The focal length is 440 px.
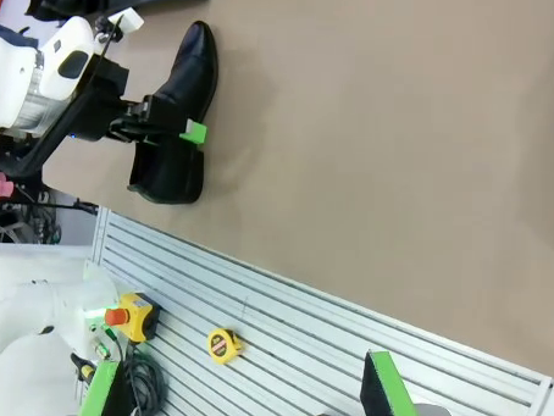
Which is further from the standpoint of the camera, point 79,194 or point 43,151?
point 79,194

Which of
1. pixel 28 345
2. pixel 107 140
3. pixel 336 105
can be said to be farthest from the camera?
pixel 28 345

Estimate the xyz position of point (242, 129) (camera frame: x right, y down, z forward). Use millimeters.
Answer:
(-45, -104, 582)

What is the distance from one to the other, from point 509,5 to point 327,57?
0.222 meters

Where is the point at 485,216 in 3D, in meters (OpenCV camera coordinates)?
(0.197, 0.006, 0.389)

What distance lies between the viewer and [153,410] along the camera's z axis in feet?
2.727

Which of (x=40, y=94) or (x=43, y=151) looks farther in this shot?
(x=43, y=151)

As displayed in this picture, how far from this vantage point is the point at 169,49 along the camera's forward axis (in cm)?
69.5

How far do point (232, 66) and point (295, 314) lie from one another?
37.9cm

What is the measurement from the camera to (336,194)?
49.0cm

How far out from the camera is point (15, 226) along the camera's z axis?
3.144 m

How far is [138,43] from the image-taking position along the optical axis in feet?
2.472

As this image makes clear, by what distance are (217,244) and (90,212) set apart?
2.091 metres

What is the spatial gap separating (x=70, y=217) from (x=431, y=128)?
106.57 inches

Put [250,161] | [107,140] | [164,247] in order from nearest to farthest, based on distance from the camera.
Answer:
[250,161] < [107,140] < [164,247]

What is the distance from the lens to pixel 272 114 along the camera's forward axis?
55.2cm

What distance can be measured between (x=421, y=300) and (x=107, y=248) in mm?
806

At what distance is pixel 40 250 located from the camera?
6.444 ft

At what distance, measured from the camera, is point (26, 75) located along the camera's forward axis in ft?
1.206

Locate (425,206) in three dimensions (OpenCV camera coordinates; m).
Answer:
(0.148, -0.003, 0.427)

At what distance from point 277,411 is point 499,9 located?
2.128 ft

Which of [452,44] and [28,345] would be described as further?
[28,345]

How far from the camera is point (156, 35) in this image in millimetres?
722
